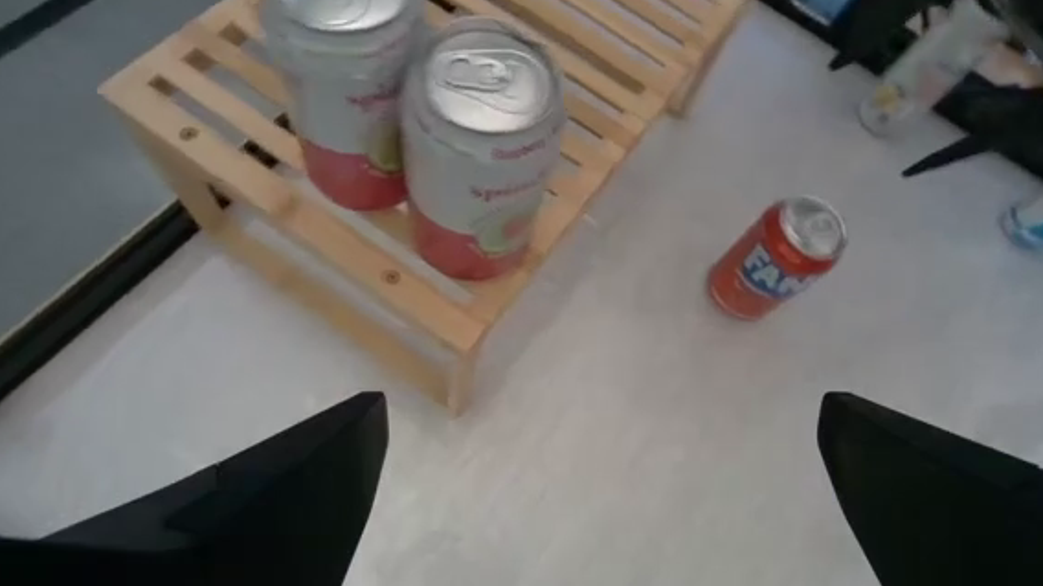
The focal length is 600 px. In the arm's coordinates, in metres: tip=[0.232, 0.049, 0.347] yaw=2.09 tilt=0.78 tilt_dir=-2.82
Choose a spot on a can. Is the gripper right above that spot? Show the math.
Can: pixel (483, 92)
Going straight down, the gripper lands at: (465, 534)
Gap right in the picture ≈ -0.020 m, after correcting for the viewing angle (in raw pixels, the point is right of the landing spot)
Gap up in the picture ≈ 0.131 m
Picture right, in the arm's axes = (cos(yaw), sin(yaw)) = (cos(2.09), sin(2.09)) = (-0.496, 0.868)
Picture up, in the arm's axes = (-sin(yaw), cos(yaw)) = (-0.868, -0.496)
Move = gap right · picture right + gap up · picture up = -0.020 · (-0.496, 0.868) + 0.131 · (-0.868, -0.496) = (-0.104, -0.082) m
Target = tip + move = (0.232, 0.049) + (-0.104, -0.082) = (0.128, -0.033) m
Length of the move = √((-0.104)² + (-0.082)²) = 0.132 m
Lined up (within 0.02 m)? 0.132 ≥ 0.02, so no
